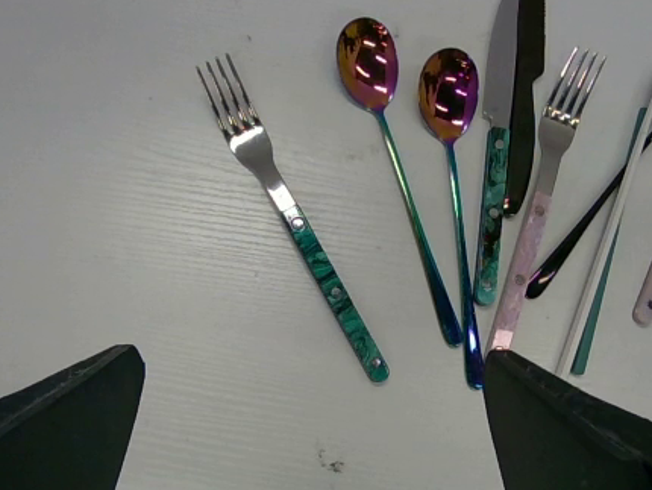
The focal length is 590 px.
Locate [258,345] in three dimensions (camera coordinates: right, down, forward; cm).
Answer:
(-3.9, 5.7, 33.6)

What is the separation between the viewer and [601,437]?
0.086m

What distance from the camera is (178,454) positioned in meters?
0.317

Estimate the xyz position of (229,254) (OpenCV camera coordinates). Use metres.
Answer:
(-0.056, 0.006, 0.347)

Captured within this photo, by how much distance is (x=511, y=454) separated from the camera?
0.405ft

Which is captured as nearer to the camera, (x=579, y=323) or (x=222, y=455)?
(x=222, y=455)

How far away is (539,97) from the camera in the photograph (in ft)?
1.289

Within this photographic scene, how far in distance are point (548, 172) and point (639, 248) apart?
7.6cm

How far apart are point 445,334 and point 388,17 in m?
0.208

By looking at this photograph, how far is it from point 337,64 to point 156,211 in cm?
14.5

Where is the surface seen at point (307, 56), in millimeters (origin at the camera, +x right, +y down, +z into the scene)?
(-12, -118, 383)

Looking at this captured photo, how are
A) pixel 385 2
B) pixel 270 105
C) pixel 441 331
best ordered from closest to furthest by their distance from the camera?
1. pixel 441 331
2. pixel 270 105
3. pixel 385 2

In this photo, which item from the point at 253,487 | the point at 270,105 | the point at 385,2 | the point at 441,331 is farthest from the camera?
the point at 385,2

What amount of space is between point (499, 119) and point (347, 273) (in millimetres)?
141

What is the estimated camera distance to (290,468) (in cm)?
32.1

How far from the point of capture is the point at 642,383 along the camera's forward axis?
1.157 feet

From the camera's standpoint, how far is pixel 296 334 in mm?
339

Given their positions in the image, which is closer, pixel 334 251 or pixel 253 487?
pixel 253 487

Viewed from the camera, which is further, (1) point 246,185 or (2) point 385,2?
(2) point 385,2

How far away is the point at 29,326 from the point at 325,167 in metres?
0.192

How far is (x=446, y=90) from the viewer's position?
362mm

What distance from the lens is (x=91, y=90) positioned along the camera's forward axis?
36.4 cm

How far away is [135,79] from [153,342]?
160 millimetres
